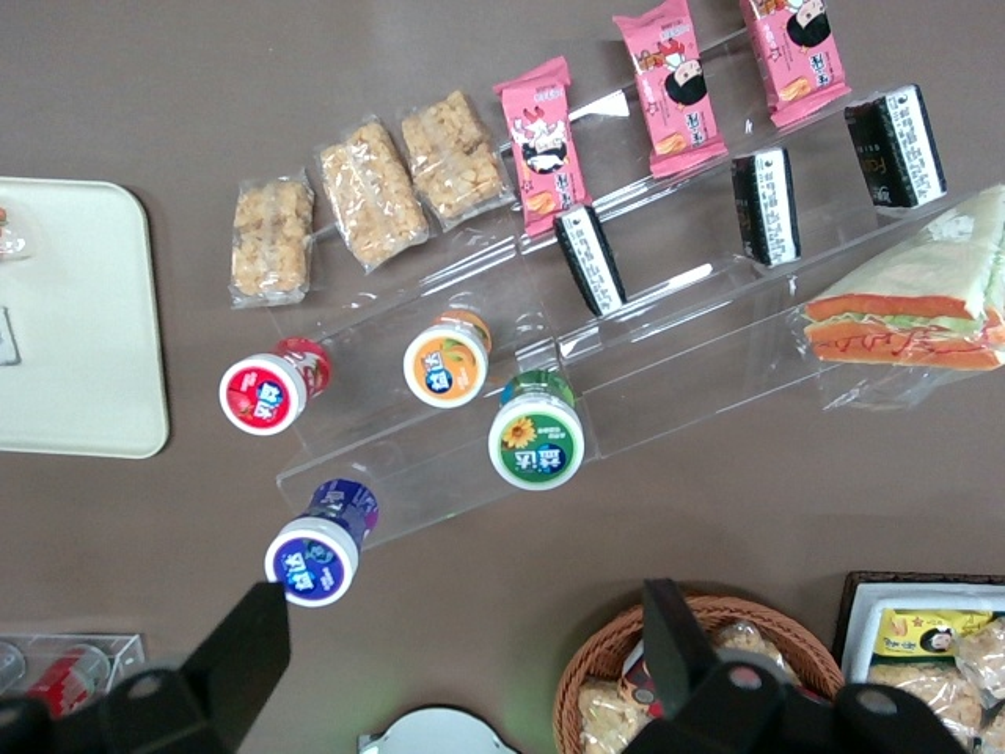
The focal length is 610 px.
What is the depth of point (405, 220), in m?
0.492
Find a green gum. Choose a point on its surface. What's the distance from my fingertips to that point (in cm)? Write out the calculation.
Where the fingertips would meet: pixel (471, 586), depth ≈ 15.5 cm
Green gum: pixel (536, 437), depth ≈ 34.6 cm
Forward = object depth − fingertip depth = 34.6 − 15.5 = 19.1 cm
Right of the fingertips ≈ 2.5 cm
Down from the fingertips ≈ -1.9 cm
Straight-line distance = √(forward² + right² + down²) = √(19.1² + 2.5² + (-1.9)²) = 19.4 cm
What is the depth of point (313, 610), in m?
0.652
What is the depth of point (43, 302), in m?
0.575
